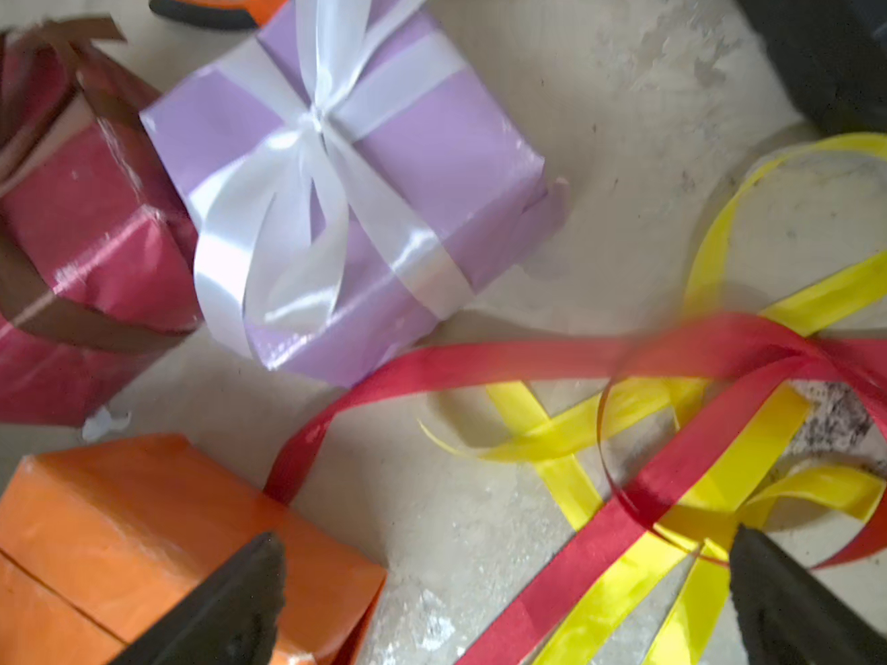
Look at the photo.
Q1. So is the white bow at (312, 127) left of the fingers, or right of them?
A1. left

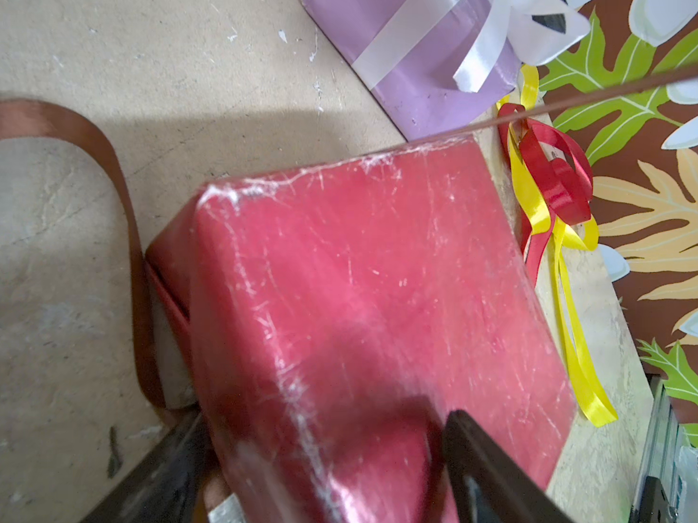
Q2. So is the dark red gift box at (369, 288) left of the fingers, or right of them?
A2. right

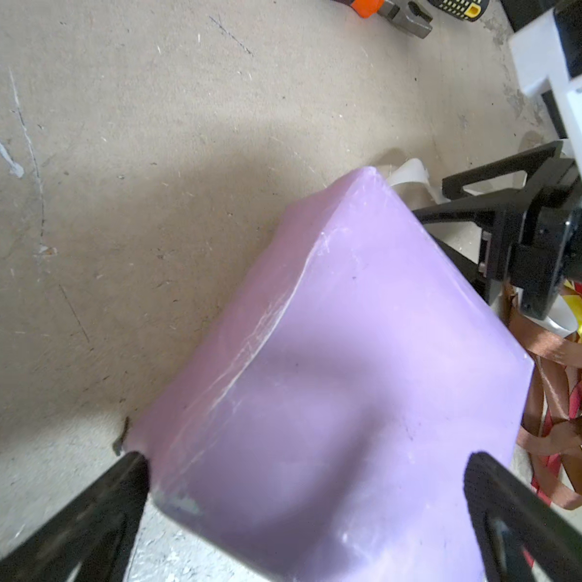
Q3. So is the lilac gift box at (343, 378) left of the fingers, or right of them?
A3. right

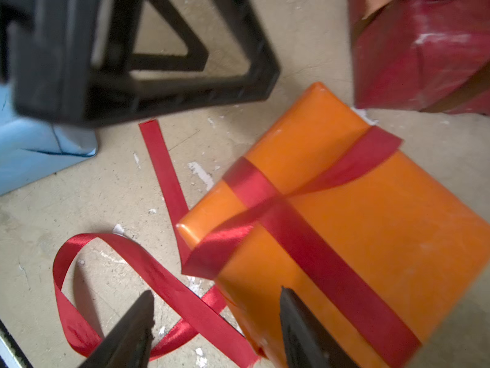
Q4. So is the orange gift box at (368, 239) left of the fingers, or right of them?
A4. right

